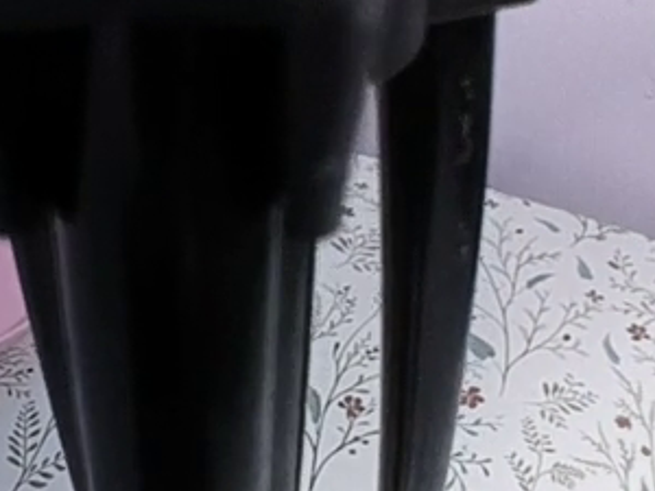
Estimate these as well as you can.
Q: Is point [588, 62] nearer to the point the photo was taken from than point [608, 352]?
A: no
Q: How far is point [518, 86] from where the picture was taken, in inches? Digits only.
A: 25.3
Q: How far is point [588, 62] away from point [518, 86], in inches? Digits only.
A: 2.6
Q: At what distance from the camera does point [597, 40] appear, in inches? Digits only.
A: 23.8
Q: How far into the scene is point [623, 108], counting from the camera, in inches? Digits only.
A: 24.8
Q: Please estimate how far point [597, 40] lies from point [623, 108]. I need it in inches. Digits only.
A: 2.6
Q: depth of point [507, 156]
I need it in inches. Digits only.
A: 26.6
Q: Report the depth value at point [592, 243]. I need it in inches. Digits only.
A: 24.1
